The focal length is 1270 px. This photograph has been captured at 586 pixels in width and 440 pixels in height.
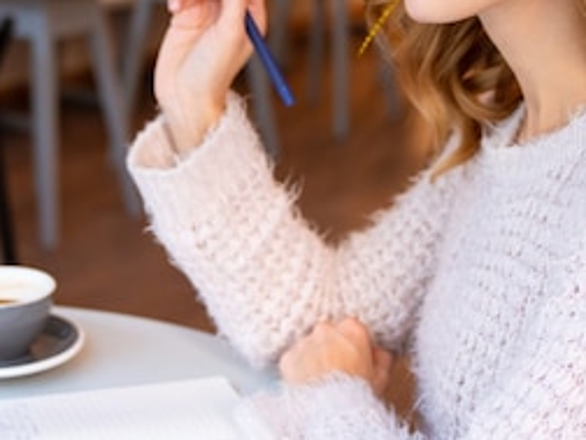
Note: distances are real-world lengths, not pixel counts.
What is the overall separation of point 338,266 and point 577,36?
33cm

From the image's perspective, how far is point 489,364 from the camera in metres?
1.01

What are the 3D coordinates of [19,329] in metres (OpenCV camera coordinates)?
(-0.24, 0.09, 1.10)

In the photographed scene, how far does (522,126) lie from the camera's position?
3.68 ft

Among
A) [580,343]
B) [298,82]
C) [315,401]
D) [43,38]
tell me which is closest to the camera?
[580,343]

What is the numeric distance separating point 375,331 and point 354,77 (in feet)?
14.6

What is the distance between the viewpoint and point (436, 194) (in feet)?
4.03

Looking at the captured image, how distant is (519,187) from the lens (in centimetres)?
105

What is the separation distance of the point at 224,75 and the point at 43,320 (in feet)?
0.89

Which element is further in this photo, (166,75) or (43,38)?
(43,38)

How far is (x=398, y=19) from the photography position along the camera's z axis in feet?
4.05

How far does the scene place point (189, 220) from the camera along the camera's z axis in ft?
3.73

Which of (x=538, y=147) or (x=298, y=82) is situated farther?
(x=298, y=82)

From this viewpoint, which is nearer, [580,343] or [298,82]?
[580,343]

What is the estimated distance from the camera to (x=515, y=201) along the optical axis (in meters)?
1.05

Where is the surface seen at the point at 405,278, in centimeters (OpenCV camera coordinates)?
(11, 5, 122)

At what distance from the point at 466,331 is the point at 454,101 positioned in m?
0.27

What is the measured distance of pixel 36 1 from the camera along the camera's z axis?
3.36 meters

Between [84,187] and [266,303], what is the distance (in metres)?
2.89

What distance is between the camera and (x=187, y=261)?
116 centimetres

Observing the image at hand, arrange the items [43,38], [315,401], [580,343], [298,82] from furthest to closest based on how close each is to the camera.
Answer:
[298,82] > [43,38] > [315,401] > [580,343]

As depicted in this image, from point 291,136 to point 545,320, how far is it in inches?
150

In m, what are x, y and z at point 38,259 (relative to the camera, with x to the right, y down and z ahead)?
(-0.67, 0.10, 3.34)
